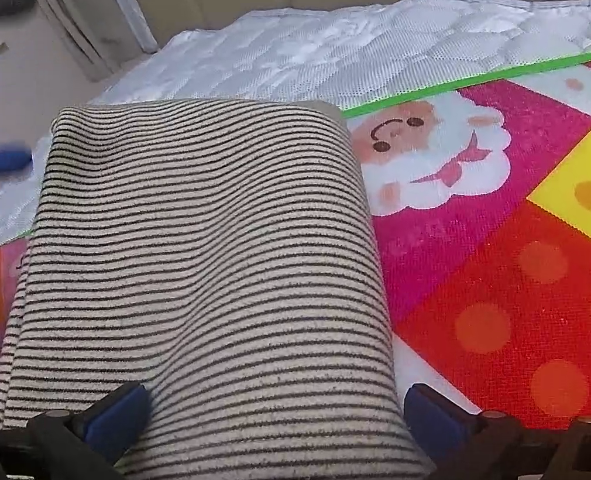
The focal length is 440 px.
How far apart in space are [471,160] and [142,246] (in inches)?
6.83

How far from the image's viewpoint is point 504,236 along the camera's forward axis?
0.593ft

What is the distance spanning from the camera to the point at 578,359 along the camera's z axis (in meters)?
0.13

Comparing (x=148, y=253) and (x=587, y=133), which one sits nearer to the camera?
(x=148, y=253)

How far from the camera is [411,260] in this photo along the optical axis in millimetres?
189

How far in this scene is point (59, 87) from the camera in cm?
139.7

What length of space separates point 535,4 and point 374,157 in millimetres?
335

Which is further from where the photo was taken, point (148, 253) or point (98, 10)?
point (98, 10)

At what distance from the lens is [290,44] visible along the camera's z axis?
48.0cm

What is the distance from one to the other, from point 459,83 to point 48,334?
0.29 m

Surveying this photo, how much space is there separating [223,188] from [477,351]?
11.4cm

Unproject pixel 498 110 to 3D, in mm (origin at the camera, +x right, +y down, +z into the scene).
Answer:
(128, -85, 248)

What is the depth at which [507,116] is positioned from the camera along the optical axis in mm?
241

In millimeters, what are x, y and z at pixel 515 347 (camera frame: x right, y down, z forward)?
(82, 37, 143)

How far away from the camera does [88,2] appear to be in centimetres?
129.1

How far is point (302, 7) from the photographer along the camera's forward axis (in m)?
0.59

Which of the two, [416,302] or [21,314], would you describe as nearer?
[21,314]

